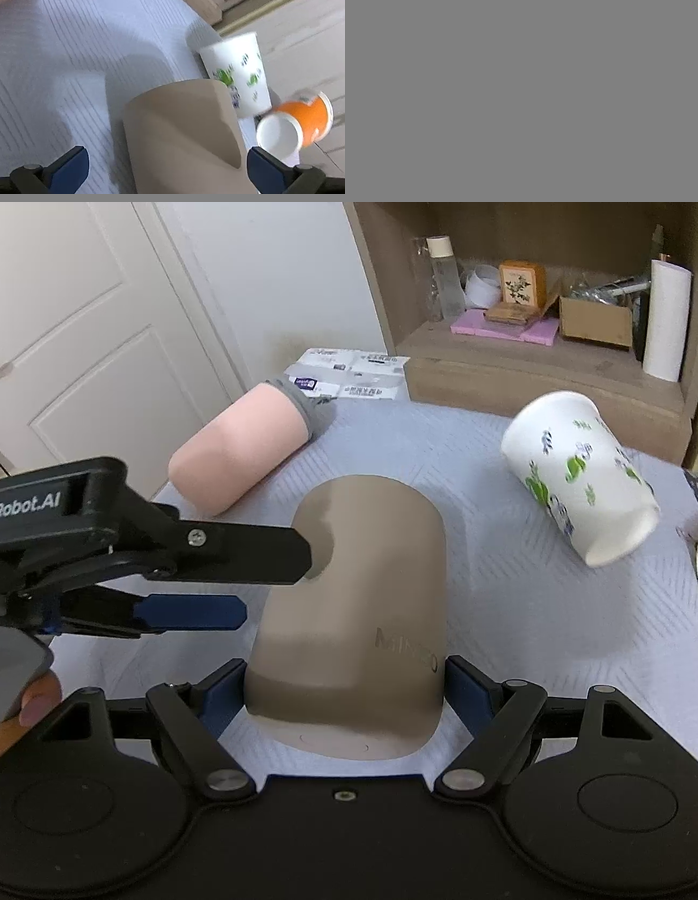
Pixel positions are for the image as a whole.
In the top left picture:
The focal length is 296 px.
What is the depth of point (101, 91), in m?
0.202
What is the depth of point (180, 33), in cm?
30.3
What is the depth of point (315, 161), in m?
1.117
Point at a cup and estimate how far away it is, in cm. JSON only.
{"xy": [185, 150], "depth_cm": 14.9}
